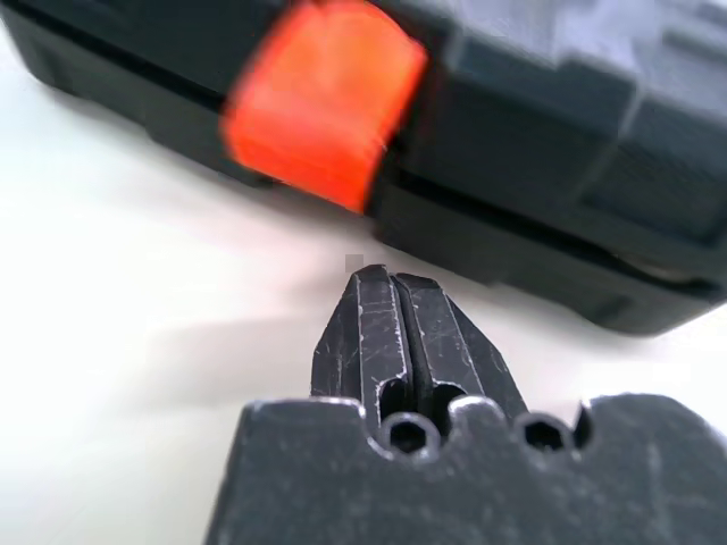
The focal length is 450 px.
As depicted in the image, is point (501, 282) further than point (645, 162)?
Yes

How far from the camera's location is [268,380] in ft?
0.351

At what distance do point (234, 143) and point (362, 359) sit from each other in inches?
2.12

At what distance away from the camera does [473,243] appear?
110mm

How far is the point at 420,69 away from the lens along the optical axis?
88 mm

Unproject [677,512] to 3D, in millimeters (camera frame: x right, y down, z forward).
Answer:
(30, 23, 41)

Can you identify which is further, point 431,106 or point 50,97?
point 50,97

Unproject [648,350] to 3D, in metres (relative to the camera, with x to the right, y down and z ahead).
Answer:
(0.087, 0.024, 0.132)

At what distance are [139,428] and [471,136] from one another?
0.312 feet

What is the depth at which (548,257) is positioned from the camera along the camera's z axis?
0.107 m

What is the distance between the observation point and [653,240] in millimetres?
99

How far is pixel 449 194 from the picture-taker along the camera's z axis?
0.103 meters

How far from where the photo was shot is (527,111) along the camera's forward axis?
0.086 m

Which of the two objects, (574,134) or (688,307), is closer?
(574,134)

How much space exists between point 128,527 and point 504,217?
0.103 m

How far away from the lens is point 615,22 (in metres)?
0.109

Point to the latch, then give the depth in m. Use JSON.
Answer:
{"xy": [324, 108], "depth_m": 0.085}

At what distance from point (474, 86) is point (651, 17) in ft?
0.243
